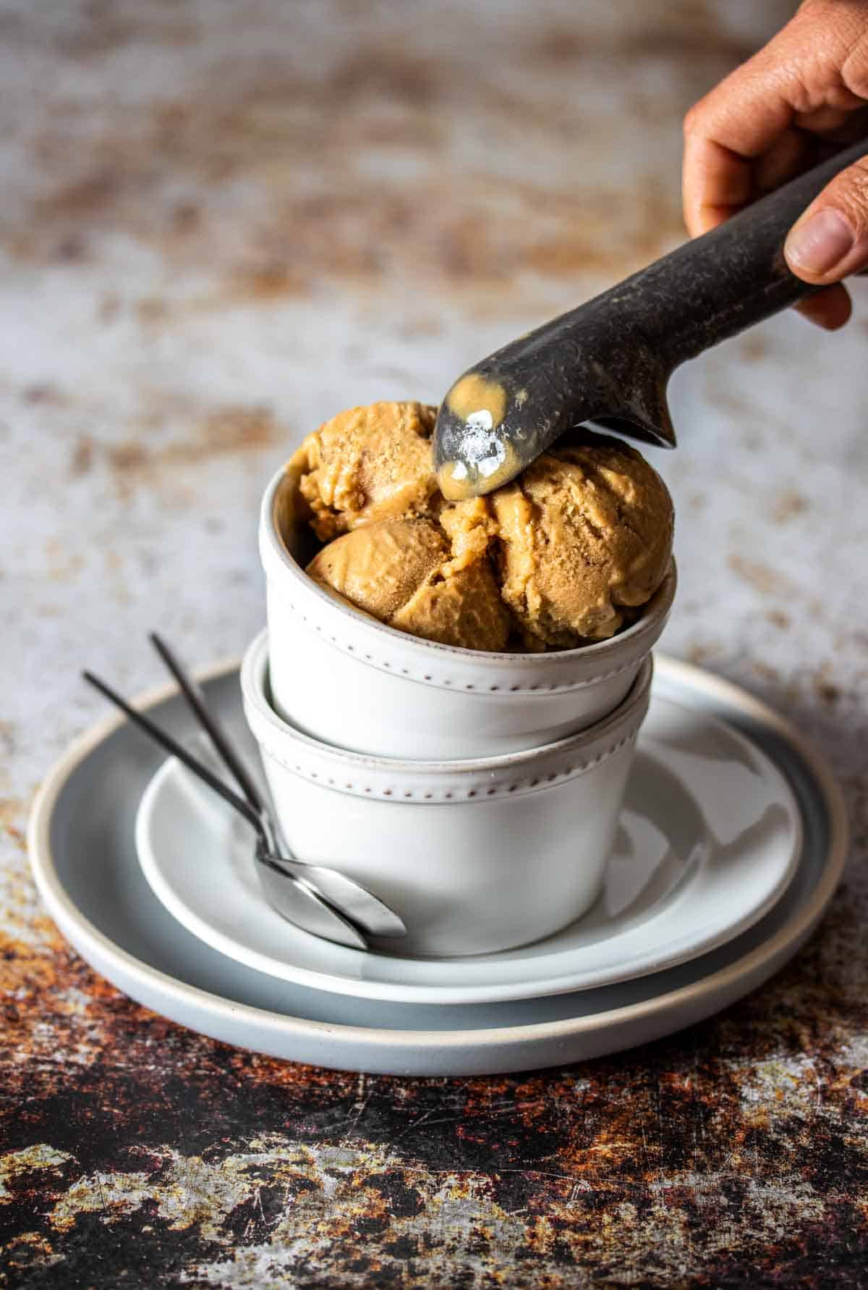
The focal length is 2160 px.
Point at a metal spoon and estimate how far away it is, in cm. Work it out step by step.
Position in the image: (276, 872)
Edges: (90, 674), (367, 947)
Size in pixels = sqrt((367 - 90)^2 + (947 - 674)^2) = 389 px
Real size ≈ 9.8 cm
Depth = focal length * real size / size in pixels = 2160 * 9.8 / 389 = 54.4 cm
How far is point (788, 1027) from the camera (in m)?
0.544
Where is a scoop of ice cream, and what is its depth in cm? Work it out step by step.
Position in the image: (582, 541)
Edges: (546, 644), (615, 443)
Size in pixels = sqrt((615 - 546)^2 + (644 - 443)^2) = 213 px
Real size ≈ 5.1 cm
Depth = focal length * real size / size in pixels = 2160 * 5.1 / 213 = 51.7 cm
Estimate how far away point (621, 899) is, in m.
0.572
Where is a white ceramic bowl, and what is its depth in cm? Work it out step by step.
Position in the image: (426, 675)
Edges: (271, 633), (612, 709)
Size in pixels = sqrt((612 - 271)^2 + (709 - 633)^2) = 349 px
Real size ≈ 8.3 cm
Depth = focal length * real size / size in pixels = 2160 * 8.3 / 349 = 51.4 cm
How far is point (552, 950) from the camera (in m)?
0.549
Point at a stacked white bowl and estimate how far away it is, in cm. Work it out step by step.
Position in the image: (443, 756)
Edges: (261, 636), (605, 861)
Size in pixels = sqrt((605 - 261)^2 + (861 - 636)^2) = 411 px
Real size ≈ 10.0 cm
Depth = focal length * real size / size in pixels = 2160 * 10.0 / 411 = 52.6 cm
